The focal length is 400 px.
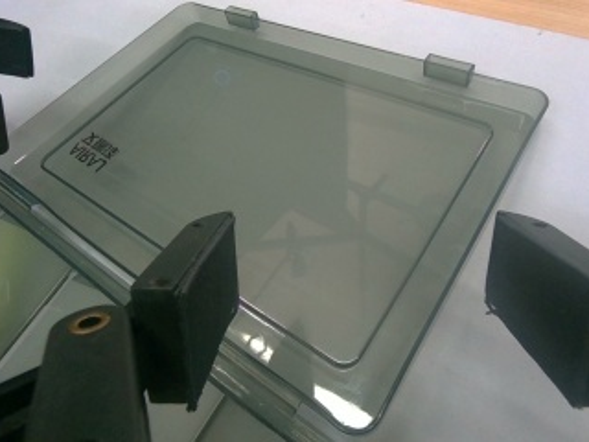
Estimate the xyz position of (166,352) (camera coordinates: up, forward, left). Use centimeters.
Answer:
(-2.1, 6.6, 2.1)

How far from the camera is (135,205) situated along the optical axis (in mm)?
190

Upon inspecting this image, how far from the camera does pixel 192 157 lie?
7.66 inches

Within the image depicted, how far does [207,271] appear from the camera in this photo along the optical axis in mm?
74

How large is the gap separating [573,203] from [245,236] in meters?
0.123

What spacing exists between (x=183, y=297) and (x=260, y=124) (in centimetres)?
13.9

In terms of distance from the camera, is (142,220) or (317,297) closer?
(317,297)

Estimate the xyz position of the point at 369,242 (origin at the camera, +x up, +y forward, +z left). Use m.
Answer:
(-0.008, 0.150, -0.028)

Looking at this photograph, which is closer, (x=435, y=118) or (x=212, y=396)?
(x=212, y=396)

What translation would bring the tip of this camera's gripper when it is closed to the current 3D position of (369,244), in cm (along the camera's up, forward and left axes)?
(-0.2, 3.8, -1.1)

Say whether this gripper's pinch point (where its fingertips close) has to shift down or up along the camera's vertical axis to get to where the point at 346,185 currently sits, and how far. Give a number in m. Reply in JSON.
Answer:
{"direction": "up", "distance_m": 0.021}

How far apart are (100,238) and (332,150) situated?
0.347 feet

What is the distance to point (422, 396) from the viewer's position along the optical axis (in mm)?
123

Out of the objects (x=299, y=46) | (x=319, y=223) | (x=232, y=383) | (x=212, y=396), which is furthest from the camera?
(x=299, y=46)

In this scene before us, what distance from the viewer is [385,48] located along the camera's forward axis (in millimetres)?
189

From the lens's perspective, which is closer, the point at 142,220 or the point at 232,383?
the point at 232,383

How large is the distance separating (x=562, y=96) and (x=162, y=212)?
17.4 centimetres

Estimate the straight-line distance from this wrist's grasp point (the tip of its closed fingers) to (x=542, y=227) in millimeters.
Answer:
48

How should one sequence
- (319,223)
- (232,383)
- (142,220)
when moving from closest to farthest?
(232,383), (319,223), (142,220)

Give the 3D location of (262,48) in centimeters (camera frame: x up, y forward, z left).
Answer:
(9.1, 21.2, 1.7)

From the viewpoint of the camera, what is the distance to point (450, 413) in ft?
0.391

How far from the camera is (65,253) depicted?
13.8 cm

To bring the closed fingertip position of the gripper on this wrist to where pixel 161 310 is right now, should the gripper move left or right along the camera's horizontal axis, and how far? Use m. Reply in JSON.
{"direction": "left", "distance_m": 0.038}

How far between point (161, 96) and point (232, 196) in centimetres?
8.2

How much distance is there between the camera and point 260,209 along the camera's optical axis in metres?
0.171

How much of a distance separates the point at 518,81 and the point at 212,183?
13.9 cm

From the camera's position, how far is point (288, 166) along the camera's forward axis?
0.176 metres
